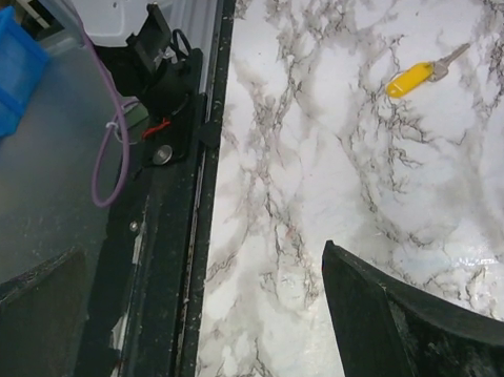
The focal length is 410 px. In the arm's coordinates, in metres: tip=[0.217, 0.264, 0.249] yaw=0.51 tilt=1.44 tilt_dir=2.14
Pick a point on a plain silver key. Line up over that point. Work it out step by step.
Plain silver key: at (441, 67)
Going straight down, the gripper lands at: (342, 365)
Offset right in the image ≈ 0.145 m
Offset up in the image ≈ 0.268 m
Image right, in the arm's axes = (cos(yaw), sin(yaw)) = (cos(0.51), sin(0.51)) = (0.873, 0.488)
Image up, in the arm's axes = (-sin(yaw), cos(yaw)) = (-0.488, 0.873)
Move = offset right × image right + offset up × image up = 0.145 × (0.873, 0.488) + 0.268 × (-0.488, 0.873) = (-0.004, 0.305) m
Goal = tip + move = (0.217, 0.264) + (-0.004, 0.305) = (0.213, 0.569) m
Distance to move = √((-0.004)² + 0.305²) = 0.305 m
Lined up before the move (within 0.02 m)? 0.305 ≥ 0.02, so no
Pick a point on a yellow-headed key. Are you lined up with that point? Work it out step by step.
Yellow-headed key: at (420, 72)
Going straight down, the gripper lands at: (342, 365)
Offset right in the image ≈ 0.126 m
Offset up in the image ≈ 0.268 m
Image right, in the arm's axes = (cos(yaw), sin(yaw)) = (cos(0.51), sin(0.51)) = (0.873, 0.488)
Image up, in the arm's axes = (-sin(yaw), cos(yaw)) = (-0.488, 0.873)
Move = offset right × image right + offset up × image up = 0.126 × (0.873, 0.488) + 0.268 × (-0.488, 0.873) = (-0.021, 0.295) m
Goal = tip + move = (0.217, 0.264) + (-0.021, 0.295) = (0.196, 0.559) m
Distance to move = √((-0.021)² + 0.295²) = 0.296 m
Lined up (within 0.02 m)? 0.296 ≥ 0.02, so no
